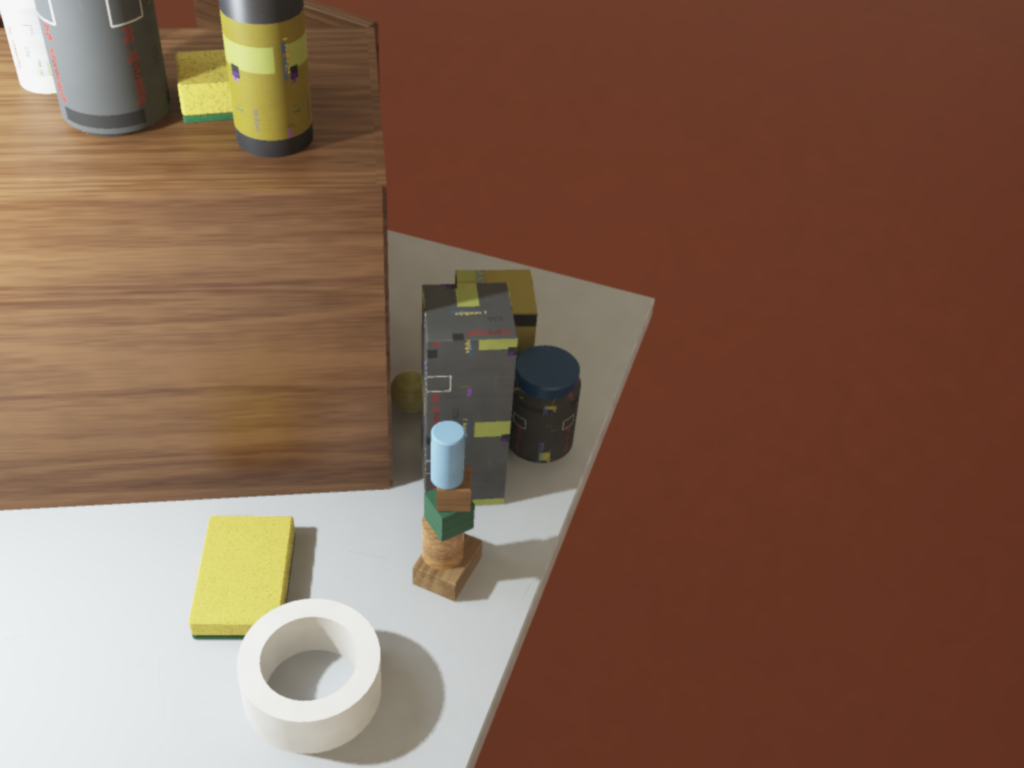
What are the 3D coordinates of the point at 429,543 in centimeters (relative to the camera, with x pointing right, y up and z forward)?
(-7.0, -13.5, 94.5)

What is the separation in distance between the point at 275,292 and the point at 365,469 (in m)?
0.223

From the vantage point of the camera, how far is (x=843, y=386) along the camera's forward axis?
7.666 feet

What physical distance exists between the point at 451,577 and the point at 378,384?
17.8 cm

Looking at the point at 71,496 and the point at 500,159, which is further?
the point at 500,159

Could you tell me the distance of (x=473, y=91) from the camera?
313.2cm

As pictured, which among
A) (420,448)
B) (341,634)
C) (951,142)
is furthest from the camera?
(951,142)

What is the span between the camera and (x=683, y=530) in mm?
2030

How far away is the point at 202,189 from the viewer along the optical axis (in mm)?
812

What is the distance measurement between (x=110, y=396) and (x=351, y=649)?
292mm

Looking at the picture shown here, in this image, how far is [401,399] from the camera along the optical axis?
1109 millimetres

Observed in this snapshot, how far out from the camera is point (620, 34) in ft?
11.278

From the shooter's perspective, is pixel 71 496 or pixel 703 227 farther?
pixel 703 227

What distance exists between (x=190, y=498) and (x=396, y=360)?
269 mm

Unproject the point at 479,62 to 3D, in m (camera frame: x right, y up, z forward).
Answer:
(-0.095, 0.937, 3.255)

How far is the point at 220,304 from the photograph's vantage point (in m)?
0.882

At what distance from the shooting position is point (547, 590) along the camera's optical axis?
6.288 feet
